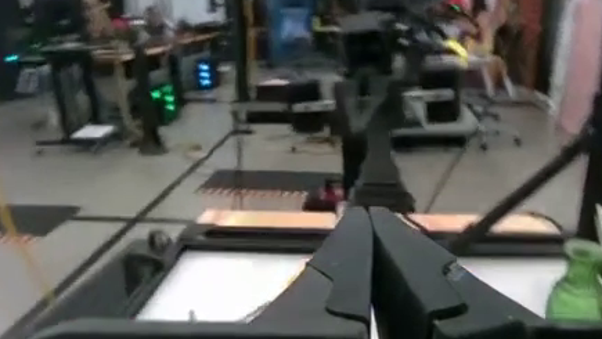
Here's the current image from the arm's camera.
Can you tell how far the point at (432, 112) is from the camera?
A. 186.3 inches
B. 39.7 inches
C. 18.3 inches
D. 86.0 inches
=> C
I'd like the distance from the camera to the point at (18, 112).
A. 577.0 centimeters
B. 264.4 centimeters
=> A
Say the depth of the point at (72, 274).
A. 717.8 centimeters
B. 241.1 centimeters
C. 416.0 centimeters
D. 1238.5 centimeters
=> B
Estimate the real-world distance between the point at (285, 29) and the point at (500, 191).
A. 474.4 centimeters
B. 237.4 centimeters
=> B
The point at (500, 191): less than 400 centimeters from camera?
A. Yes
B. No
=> A
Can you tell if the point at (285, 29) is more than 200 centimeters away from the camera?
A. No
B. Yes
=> A
